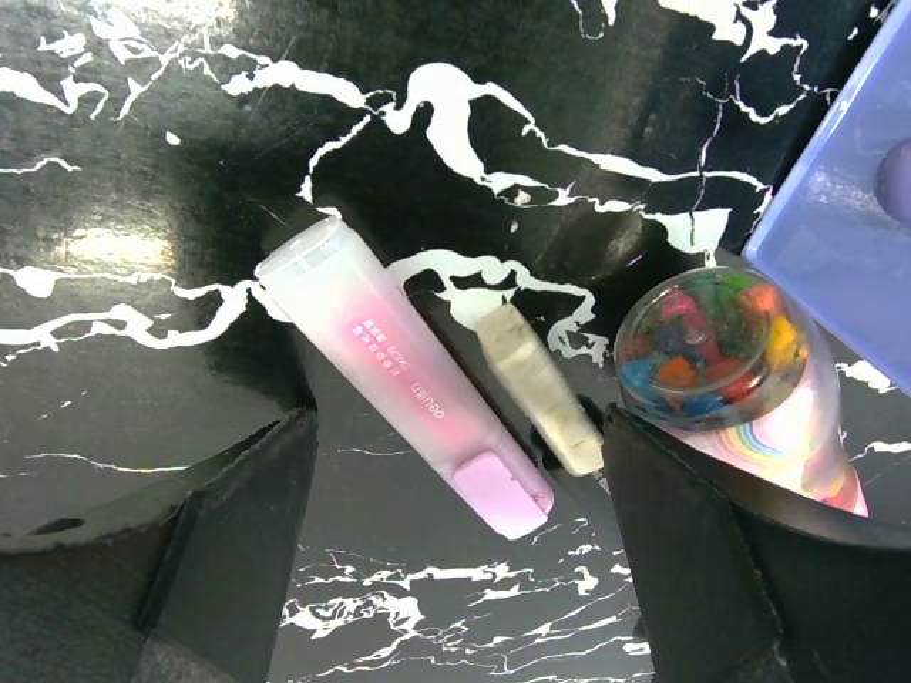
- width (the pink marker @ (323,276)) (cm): 2.3
